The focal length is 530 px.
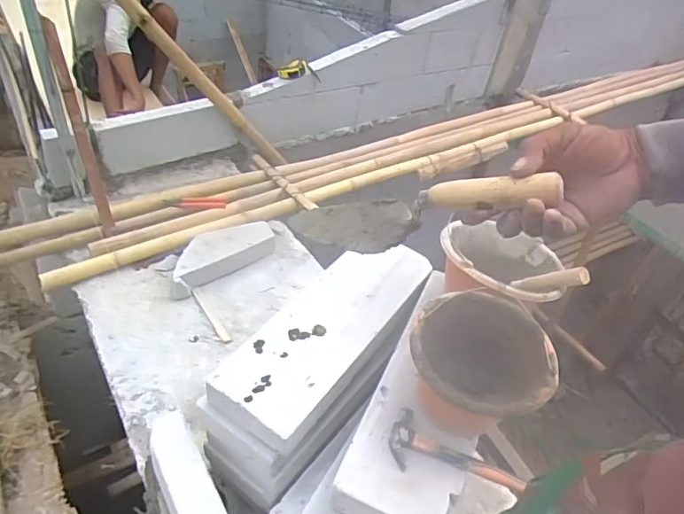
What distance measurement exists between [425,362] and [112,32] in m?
2.05

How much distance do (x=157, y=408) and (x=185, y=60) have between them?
1.19 m

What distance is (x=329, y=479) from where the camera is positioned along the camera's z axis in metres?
1.03

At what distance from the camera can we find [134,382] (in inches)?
55.25

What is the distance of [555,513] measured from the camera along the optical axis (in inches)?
22.05

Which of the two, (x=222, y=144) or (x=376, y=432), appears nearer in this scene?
(x=376, y=432)

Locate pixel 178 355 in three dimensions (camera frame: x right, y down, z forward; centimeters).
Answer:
(-46.3, 28.0, 149.5)

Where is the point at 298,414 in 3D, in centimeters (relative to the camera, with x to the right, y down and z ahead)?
(-8.0, 28.7, 96.2)

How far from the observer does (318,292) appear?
1.19 metres

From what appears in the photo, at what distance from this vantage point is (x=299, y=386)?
1.01 meters

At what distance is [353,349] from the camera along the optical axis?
1101 mm

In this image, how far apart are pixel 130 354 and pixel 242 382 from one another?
0.62m

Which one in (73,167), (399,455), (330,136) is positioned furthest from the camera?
(330,136)

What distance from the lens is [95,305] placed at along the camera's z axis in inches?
62.25

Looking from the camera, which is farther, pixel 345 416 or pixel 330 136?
pixel 330 136

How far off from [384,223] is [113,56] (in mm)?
2050

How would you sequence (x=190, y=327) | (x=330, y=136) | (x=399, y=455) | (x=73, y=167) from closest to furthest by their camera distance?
1. (x=399, y=455)
2. (x=190, y=327)
3. (x=73, y=167)
4. (x=330, y=136)

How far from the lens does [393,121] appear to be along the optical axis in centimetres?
271.6

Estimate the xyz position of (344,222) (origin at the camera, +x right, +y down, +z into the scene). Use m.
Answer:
(0.003, -0.040, 0.617)

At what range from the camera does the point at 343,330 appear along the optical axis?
3.704ft

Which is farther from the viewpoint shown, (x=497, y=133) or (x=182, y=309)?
(x=497, y=133)

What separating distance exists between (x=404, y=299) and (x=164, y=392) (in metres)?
0.69

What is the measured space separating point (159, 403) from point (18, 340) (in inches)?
36.40
